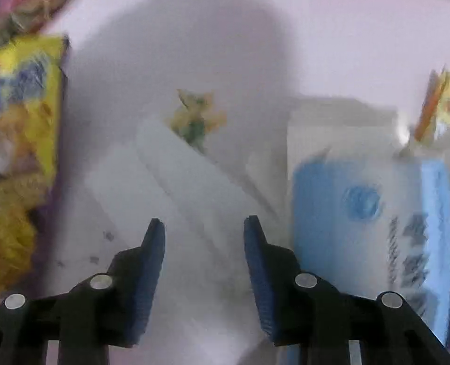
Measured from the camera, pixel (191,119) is 23cm away.
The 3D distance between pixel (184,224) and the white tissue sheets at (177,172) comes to 4cm.
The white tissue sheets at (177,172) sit 21cm from the camera.
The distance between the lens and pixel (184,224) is 20cm.
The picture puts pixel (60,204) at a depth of 22cm.
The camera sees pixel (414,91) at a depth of 22cm.
